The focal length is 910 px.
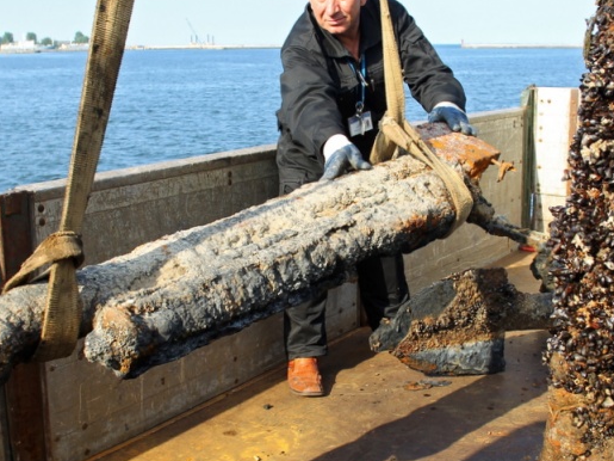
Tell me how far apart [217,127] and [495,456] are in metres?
23.2

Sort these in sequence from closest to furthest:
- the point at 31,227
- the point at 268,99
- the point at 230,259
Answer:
the point at 230,259 < the point at 31,227 < the point at 268,99

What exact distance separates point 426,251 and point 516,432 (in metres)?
2.28

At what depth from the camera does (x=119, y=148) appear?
73.5 feet

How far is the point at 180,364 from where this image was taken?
14.9ft

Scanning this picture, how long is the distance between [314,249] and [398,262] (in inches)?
97.2

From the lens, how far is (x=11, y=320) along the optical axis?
8.02 feet

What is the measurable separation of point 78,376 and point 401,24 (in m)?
2.48

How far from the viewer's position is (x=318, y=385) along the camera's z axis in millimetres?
4788

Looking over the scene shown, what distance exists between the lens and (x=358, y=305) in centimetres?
585

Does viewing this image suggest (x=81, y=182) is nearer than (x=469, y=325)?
Yes

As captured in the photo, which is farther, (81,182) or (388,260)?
(388,260)

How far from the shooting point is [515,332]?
5.77m

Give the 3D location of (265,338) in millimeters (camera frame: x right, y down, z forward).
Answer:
(-231, 604, 5097)

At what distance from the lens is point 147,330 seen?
2.54m

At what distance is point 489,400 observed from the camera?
15.2 feet

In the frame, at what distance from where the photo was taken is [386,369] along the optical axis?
5130 millimetres

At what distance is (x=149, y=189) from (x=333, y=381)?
1.49 m

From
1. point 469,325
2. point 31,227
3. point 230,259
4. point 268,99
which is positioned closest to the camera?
point 230,259

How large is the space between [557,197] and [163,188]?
4.33 meters

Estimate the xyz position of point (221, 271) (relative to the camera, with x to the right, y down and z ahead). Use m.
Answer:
(-0.26, 0.12, 2.76)

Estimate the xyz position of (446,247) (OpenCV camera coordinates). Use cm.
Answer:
(103, 13, 666)

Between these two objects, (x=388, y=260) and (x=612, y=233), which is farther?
(x=388, y=260)
